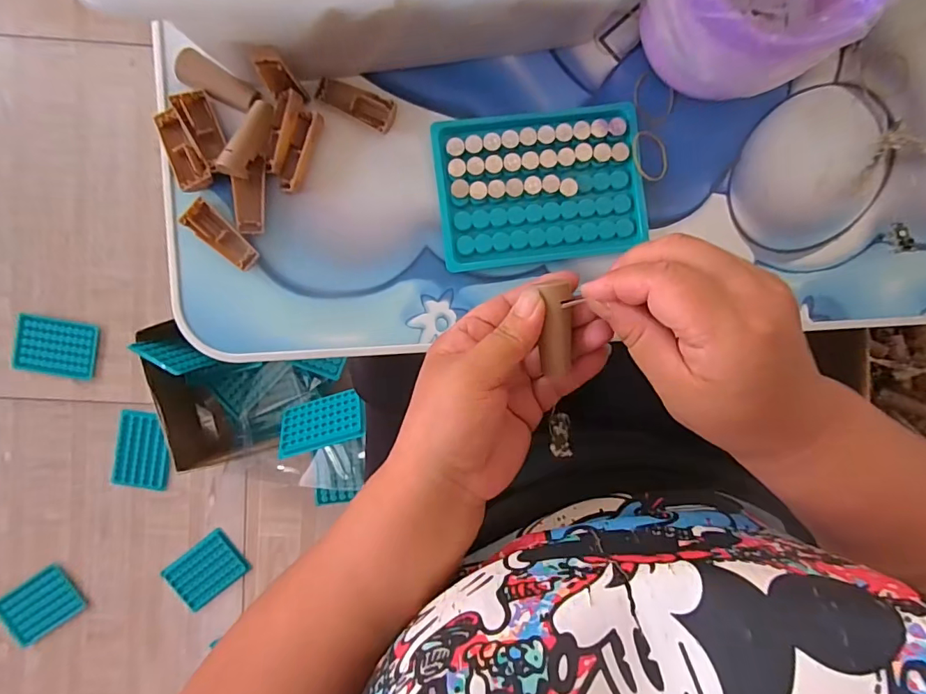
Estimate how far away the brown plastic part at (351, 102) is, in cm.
30.3
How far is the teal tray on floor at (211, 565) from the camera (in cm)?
82.2
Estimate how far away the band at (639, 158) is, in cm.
31.2
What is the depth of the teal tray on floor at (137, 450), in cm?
82.2
